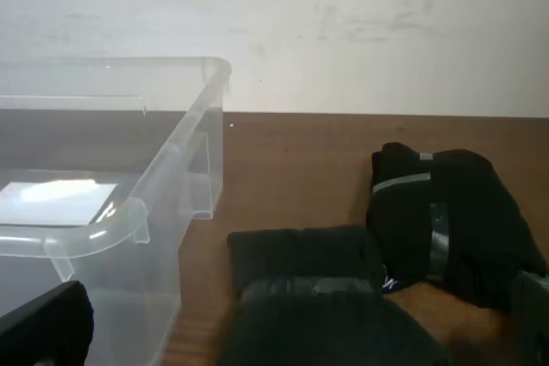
The gap from the gripper tips to the dark cloth near (494, 251) is around 25.1 cm.
